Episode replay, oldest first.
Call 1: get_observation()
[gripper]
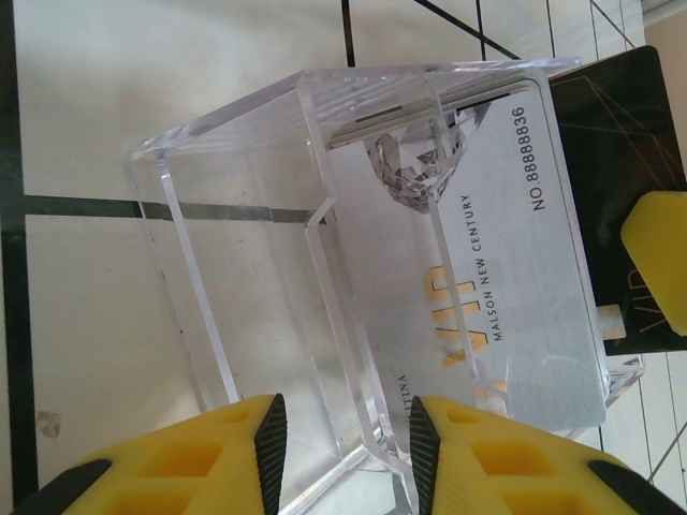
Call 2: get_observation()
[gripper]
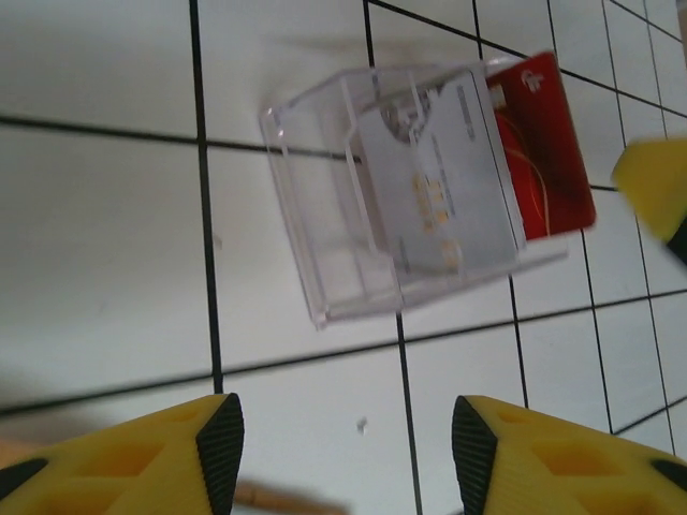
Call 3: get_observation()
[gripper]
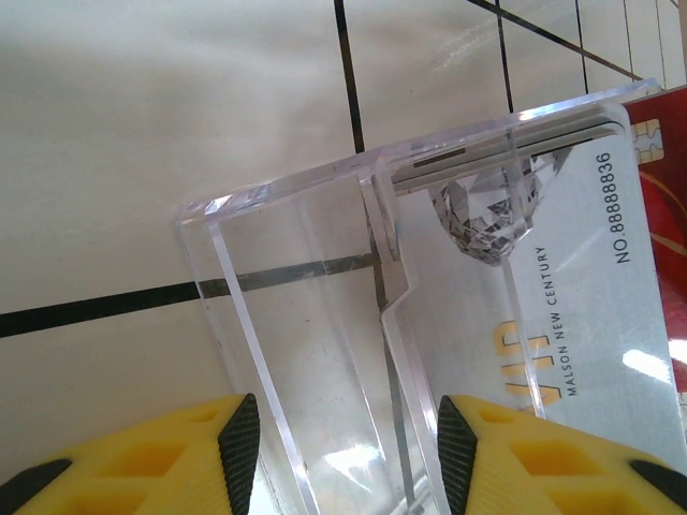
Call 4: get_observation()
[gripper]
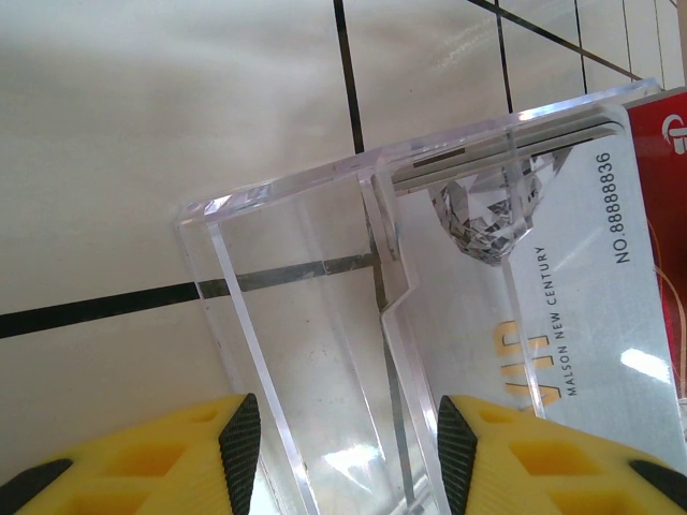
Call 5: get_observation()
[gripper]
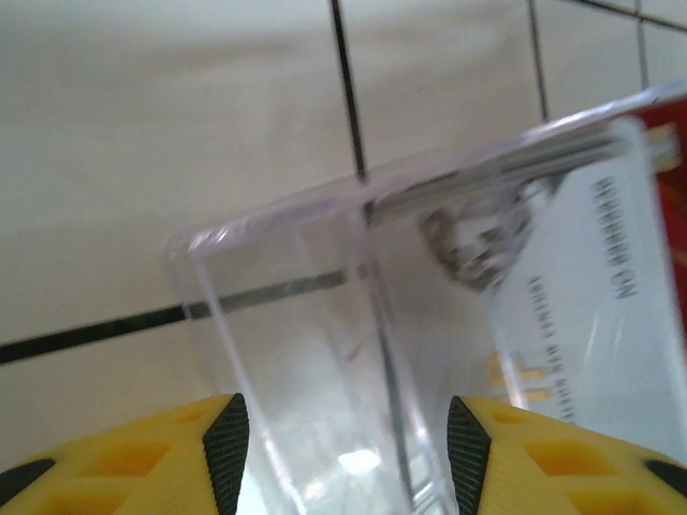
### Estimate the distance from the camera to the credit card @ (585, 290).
9.4 centimeters

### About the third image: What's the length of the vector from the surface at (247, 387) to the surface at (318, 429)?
2.5 centimeters

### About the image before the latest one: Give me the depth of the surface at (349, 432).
12.0 centimeters

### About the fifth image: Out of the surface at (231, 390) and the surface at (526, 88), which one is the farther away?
The surface at (526, 88)

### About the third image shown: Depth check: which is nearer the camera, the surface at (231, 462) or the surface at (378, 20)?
The surface at (231, 462)

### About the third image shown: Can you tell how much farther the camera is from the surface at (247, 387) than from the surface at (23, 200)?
2.6 centimeters

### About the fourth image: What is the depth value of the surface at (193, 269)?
9.4 centimeters

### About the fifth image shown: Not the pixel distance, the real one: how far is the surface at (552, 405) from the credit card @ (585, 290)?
3.0 centimeters

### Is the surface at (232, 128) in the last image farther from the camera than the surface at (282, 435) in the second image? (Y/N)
N

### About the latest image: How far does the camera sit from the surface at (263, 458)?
10.7 centimeters

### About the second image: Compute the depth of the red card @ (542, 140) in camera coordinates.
20.2 centimeters

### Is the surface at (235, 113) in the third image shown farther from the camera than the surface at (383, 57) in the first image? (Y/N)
N

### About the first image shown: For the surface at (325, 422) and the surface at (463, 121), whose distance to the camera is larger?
The surface at (325, 422)

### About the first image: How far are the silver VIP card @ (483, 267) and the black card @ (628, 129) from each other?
5.7 centimeters

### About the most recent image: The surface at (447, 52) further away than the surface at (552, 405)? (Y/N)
Y

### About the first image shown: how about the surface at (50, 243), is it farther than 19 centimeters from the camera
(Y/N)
N

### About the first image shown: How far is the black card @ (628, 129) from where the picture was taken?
11.6 centimeters

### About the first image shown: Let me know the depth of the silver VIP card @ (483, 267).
11.0 centimeters

